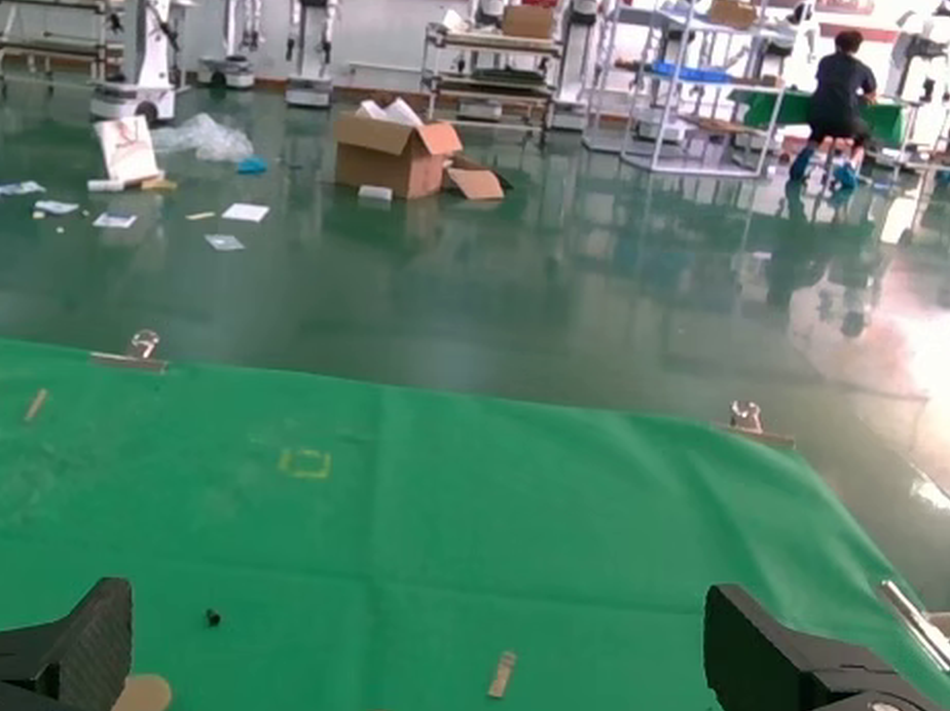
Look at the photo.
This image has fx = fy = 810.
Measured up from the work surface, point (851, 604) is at 0.0 inches.
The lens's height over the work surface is 13.5 inches.
